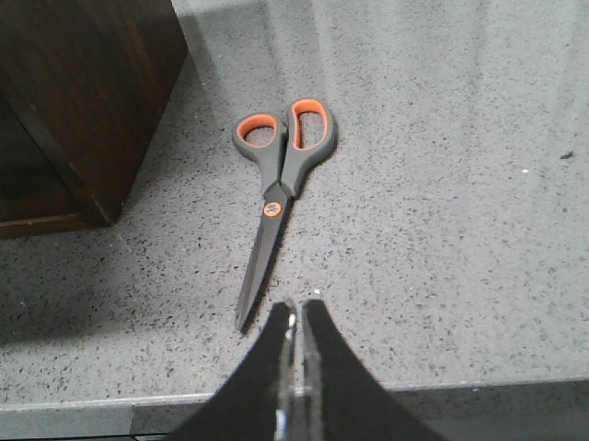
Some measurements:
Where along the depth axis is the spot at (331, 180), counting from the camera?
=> approximately 30.1 cm
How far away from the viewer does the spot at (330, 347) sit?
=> approximately 8.8 cm
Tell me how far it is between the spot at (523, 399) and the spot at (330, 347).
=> approximately 15.3 cm
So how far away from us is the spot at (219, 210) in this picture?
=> approximately 30.0 cm
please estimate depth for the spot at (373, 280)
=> approximately 23.9 cm
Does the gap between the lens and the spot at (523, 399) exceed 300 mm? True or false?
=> false
